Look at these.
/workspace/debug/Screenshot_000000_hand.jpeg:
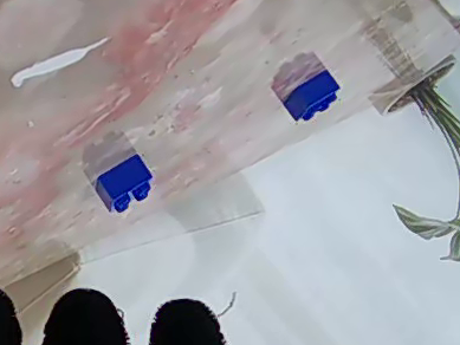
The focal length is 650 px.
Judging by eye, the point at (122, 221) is 57 centimetres from the camera.
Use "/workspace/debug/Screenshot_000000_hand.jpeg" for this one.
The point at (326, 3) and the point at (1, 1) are 23 centimetres apart.
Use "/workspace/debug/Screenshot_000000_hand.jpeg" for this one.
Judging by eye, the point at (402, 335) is 79 centimetres from the camera.
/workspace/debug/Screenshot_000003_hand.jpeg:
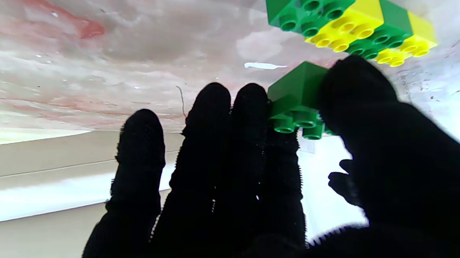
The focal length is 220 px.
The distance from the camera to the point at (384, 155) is 6 centimetres.
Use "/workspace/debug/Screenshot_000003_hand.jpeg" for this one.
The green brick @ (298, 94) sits 9 centimetres from the camera.
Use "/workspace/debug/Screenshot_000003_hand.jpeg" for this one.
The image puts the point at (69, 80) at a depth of 22 centimetres.
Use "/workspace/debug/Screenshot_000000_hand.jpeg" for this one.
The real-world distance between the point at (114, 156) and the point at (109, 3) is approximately 17 centimetres.
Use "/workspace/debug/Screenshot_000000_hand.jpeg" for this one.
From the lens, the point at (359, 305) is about 79 centimetres away.
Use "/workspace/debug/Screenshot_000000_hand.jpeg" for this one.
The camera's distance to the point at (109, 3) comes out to 23 centimetres.
